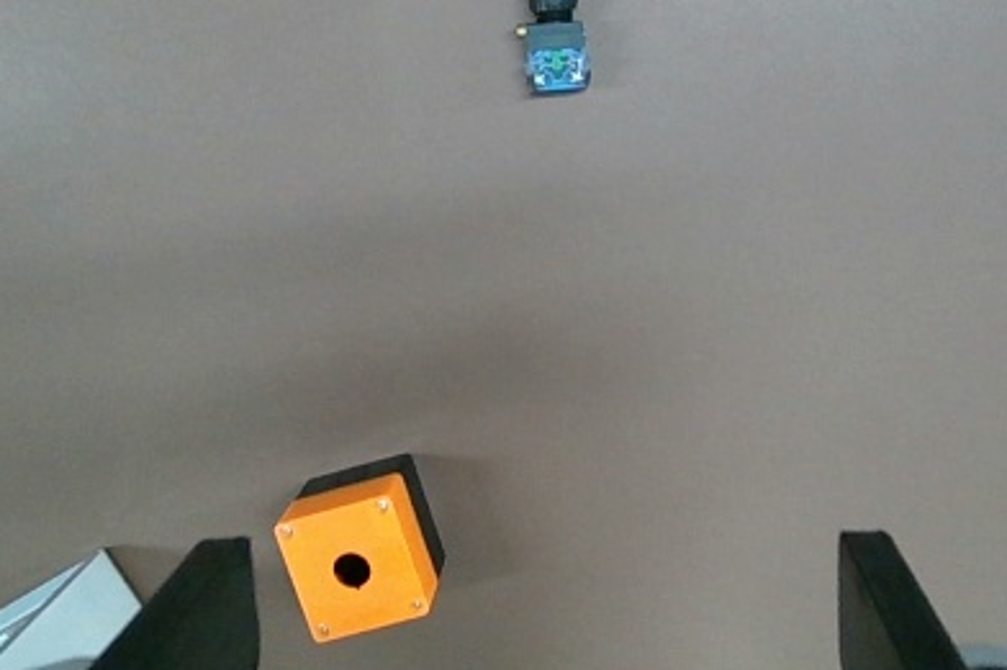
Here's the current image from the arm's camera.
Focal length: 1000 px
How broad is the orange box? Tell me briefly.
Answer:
From the image, the width of the orange box is estimated at 8.7 cm.
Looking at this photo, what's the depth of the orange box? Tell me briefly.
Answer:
Looking through the camera, the orange box is about 57.3 cm away.
